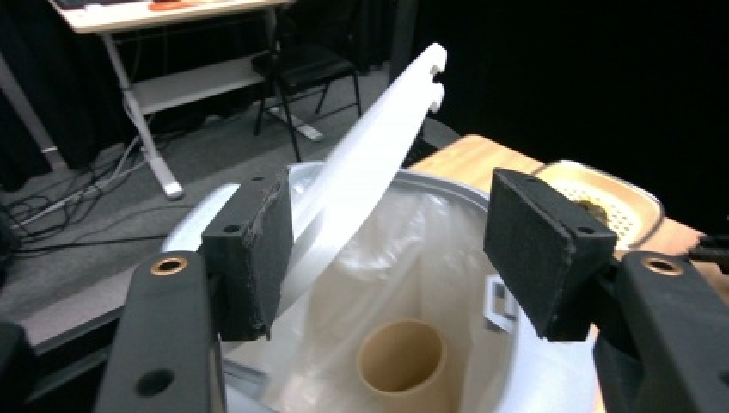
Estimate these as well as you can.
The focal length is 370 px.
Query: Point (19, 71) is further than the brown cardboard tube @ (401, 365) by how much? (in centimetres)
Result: approx. 118.9 cm
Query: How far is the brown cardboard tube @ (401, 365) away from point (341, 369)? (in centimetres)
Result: approx. 5.5 cm
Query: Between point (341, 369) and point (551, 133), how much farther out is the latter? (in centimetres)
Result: approx. 86.2 cm
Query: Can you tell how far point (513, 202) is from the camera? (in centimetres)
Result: approx. 9.4 cm
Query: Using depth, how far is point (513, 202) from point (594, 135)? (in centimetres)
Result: approx. 120.5 cm
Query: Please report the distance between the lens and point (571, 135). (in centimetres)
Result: approx. 115.0 cm
